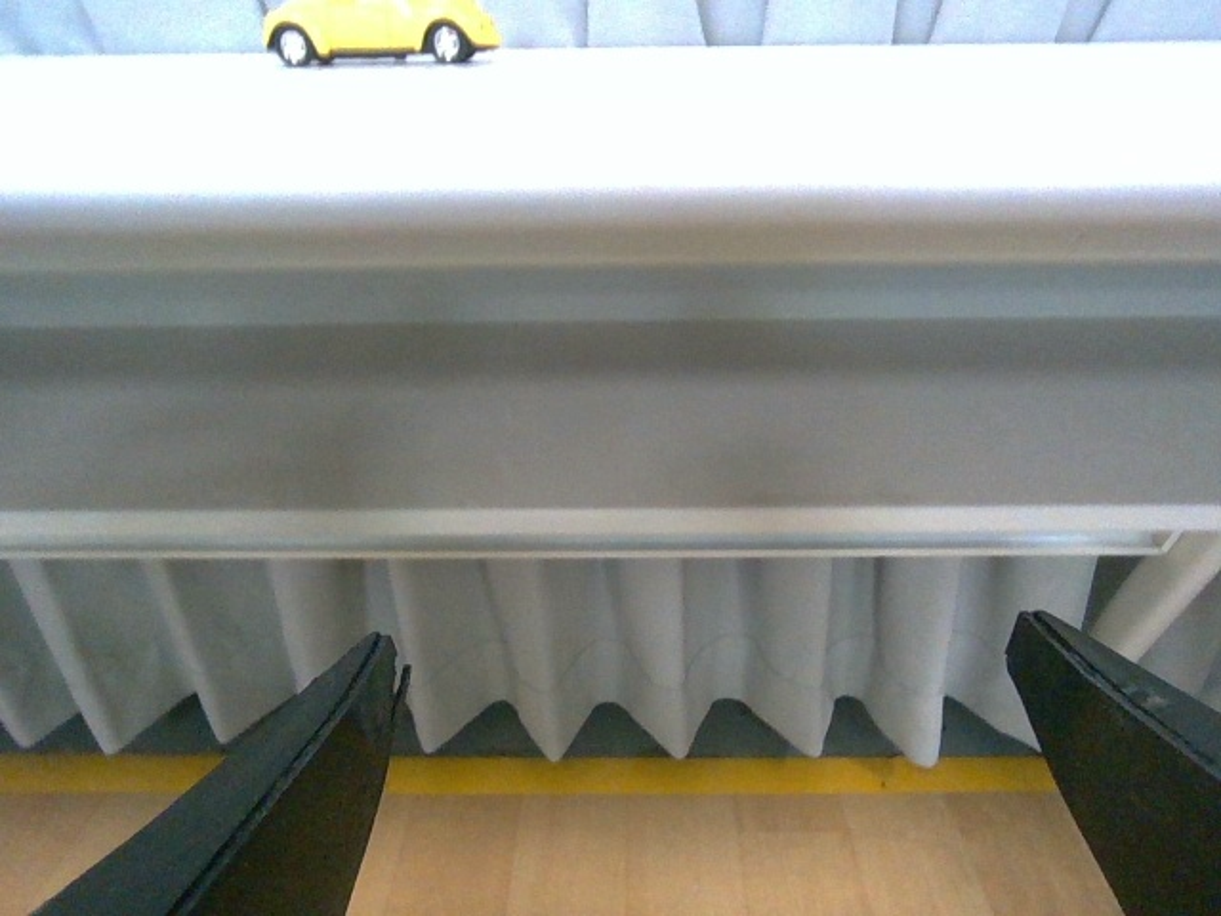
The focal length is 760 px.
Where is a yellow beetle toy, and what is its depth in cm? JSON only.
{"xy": [378, 29], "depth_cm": 43.2}
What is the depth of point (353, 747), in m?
0.085
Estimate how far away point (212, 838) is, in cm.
6.5
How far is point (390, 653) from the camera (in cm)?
9.6
